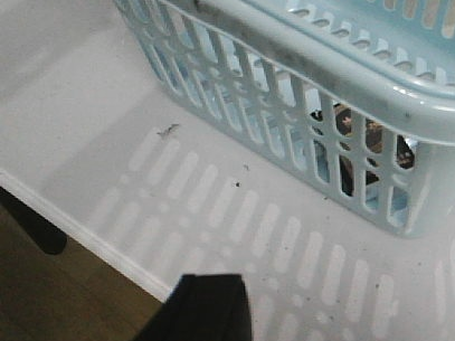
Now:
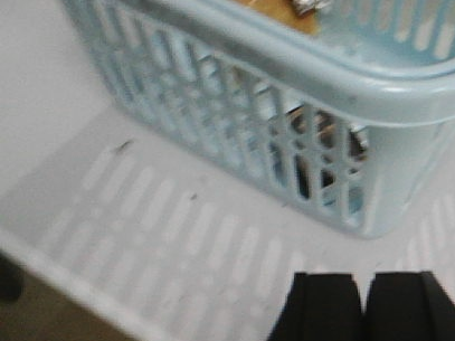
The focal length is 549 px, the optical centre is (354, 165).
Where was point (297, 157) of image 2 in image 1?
[343, 157]
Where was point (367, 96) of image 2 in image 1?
[426, 114]
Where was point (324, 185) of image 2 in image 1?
[367, 183]
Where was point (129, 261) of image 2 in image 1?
[171, 244]
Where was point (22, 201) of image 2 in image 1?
[72, 179]
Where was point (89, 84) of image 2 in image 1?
[139, 63]
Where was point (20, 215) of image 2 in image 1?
[69, 192]
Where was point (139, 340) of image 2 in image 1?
hidden
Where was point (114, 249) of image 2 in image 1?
[158, 232]
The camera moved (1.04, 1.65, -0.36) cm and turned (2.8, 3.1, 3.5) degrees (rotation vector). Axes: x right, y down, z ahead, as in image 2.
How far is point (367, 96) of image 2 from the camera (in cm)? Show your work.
In image 1: (426, 114)
Lens distortion: small
Corrected for the turn = (426, 114) rotated by (-2.8, -3.1, -3.5) degrees = (393, 138)
Disparity in y = 138 - 96 = 42 px
Pixels from centre = 138 - 165 = -27 px
Depth = (focal length * move down - pixels from centre * move ahead) / disparity = (549 * 1.65 - (-27) * (-0.36)) / 42 = (905.85 - 9.72) / 42 = 896.13 / 42 = 21.3 cm
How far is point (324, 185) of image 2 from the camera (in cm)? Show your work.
In image 1: (367, 183)
Lens distortion: small
Corrected for the turn = (367, 183) rotated by (-2.8, -3.1, -3.5) degrees = (339, 210)
Disparity in y = 210 - 185 = 25 px
Pixels from centre = 210 - 165 = 45 px
Depth = (focal length * move down - pixels from centre * move ahead) / disparity = (549 * 1.65 - 45 * (-0.36)) / 25 = (905.85 - (-16.2)) / 25 = 922.05 / 25 = 36.9 cm
